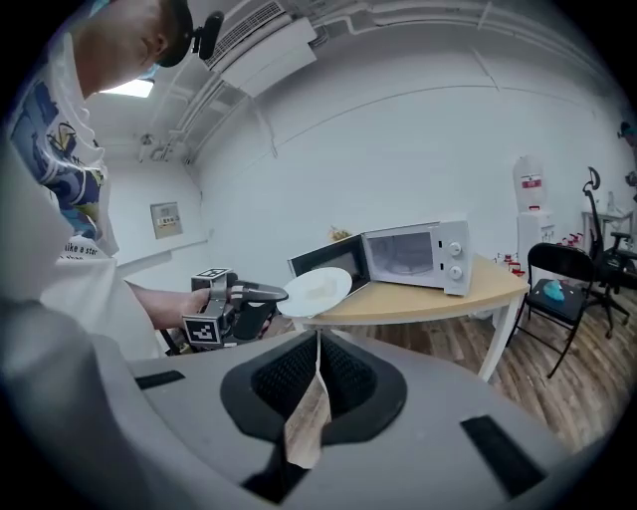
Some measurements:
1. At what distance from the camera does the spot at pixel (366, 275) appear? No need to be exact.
~27 inches
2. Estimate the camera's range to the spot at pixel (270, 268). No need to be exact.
~71 inches
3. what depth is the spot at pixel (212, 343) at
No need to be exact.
~7 inches
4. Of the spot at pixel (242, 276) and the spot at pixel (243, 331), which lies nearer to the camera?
the spot at pixel (243, 331)
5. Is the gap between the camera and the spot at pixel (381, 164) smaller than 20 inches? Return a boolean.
false
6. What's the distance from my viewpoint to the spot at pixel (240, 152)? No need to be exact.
~66 inches
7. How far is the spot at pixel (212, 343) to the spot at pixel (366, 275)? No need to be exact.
~25 inches
